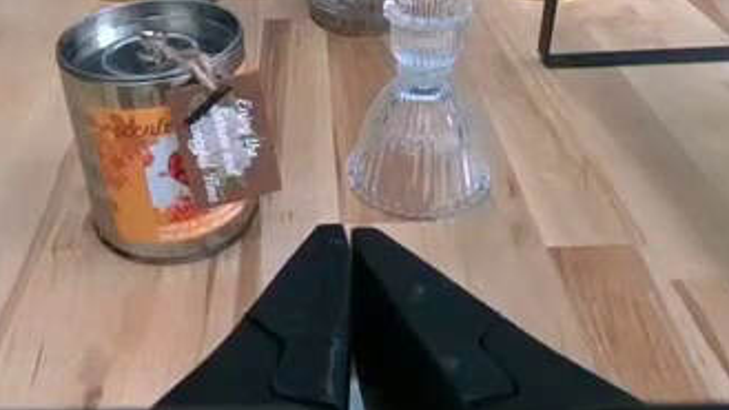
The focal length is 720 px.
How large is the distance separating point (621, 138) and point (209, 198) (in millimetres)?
229

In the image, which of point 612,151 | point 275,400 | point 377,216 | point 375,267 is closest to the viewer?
point 275,400

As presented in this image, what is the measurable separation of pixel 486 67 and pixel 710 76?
13.3 centimetres

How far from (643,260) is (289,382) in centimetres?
28.6

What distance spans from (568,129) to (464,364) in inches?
13.92

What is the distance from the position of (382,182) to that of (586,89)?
0.547ft

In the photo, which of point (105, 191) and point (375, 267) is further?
point (105, 191)

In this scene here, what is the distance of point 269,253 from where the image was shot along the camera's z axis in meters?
0.316

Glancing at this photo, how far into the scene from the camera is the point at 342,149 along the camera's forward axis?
1.253 feet

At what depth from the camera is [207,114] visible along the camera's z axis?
0.265 metres

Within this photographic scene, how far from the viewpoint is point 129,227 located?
29.6 cm

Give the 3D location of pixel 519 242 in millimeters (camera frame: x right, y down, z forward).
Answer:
(67, 16, 328)

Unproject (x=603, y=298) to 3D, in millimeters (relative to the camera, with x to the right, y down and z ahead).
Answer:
(94, 36, 303)

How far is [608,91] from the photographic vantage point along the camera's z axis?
17.15 inches

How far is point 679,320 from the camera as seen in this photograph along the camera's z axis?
0.969ft

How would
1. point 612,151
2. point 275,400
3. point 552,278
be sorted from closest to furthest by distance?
point 275,400
point 552,278
point 612,151

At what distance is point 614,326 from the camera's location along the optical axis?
29.1 cm

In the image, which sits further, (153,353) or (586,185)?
(586,185)

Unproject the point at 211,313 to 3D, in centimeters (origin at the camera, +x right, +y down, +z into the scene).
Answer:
(-6.2, 4.3, 28.8)

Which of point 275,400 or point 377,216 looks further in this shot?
point 377,216

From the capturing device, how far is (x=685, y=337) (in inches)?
11.36

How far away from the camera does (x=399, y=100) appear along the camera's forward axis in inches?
13.11
